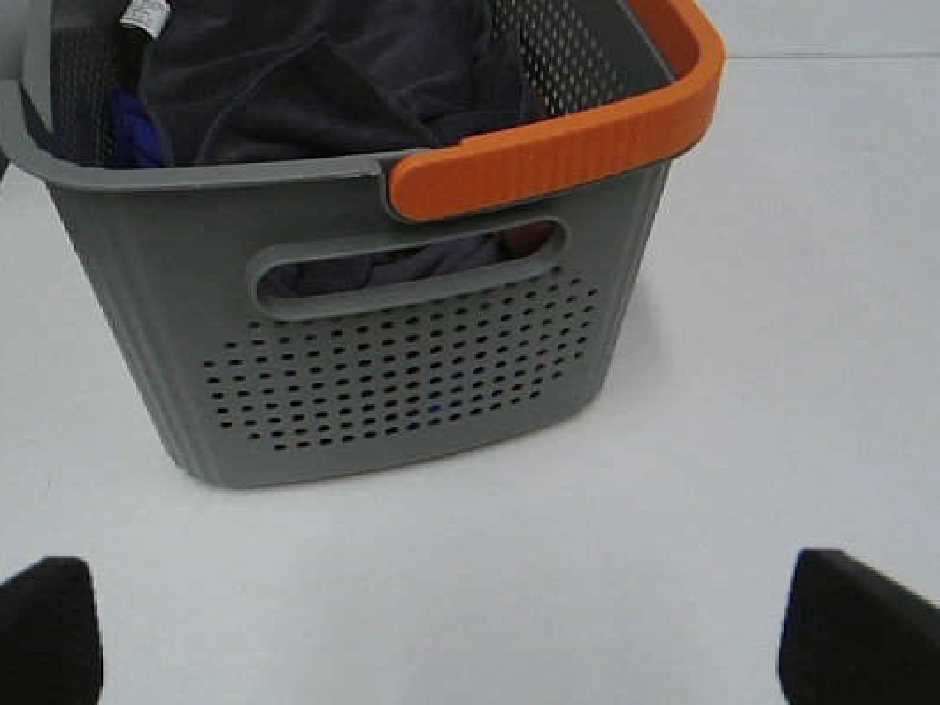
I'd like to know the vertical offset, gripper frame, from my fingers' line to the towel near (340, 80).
2.3 inches up
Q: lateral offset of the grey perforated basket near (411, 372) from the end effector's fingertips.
0.4 inches to the left
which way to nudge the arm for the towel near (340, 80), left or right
Left
